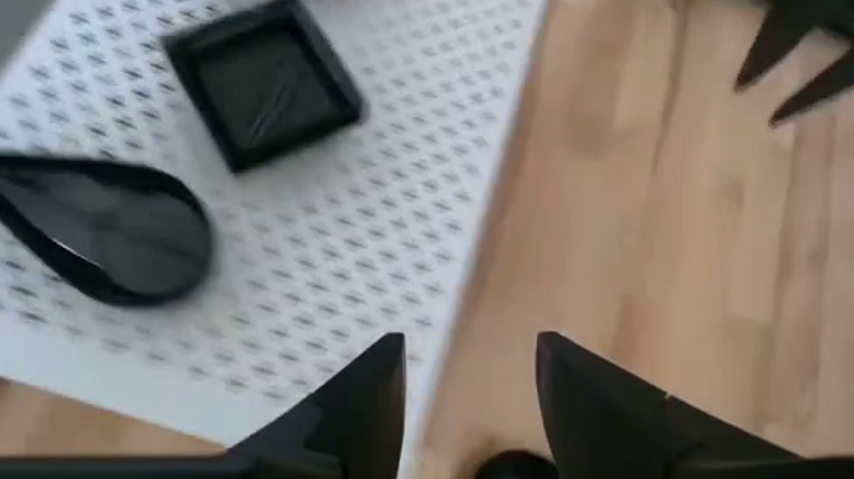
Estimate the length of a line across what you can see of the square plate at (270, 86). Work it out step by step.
Real size ≈ 6.2 cm
Opposite edges: (198, 109), (332, 48)
Size in the image = √((332 - 198)² + (109 - 48)²) = 147 px
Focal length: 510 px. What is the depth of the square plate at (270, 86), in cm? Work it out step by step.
Distance from the camera = focal length × real size / size in the image = 510 × 6.2 / 147 = 21.5 cm
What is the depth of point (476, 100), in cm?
25.6
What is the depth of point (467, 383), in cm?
35.6
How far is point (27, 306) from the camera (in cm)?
18.7
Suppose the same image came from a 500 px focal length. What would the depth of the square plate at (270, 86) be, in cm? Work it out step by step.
Distance from the camera = focal length × real size / size in the image = 500 × 6.2 / 147 = 21.1 cm
